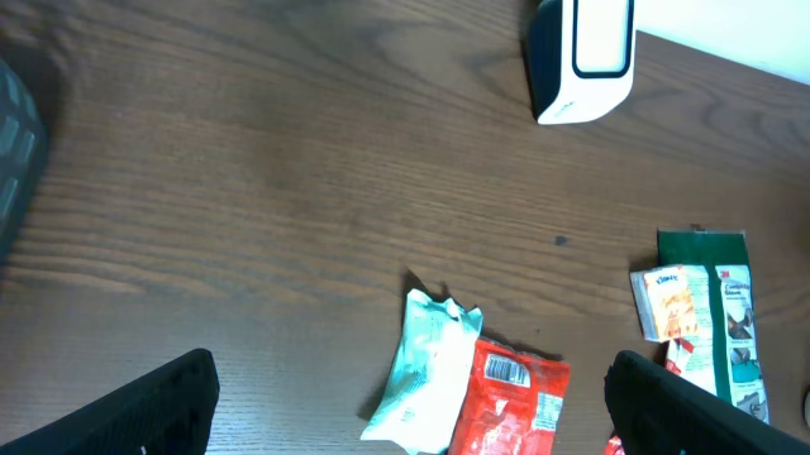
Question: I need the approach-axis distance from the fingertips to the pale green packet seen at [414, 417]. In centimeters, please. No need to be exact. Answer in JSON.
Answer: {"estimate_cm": 16}

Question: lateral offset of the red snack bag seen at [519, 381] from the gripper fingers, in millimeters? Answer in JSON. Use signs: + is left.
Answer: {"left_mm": -99}

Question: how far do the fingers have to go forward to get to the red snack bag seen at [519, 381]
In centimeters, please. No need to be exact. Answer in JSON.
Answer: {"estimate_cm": 20}

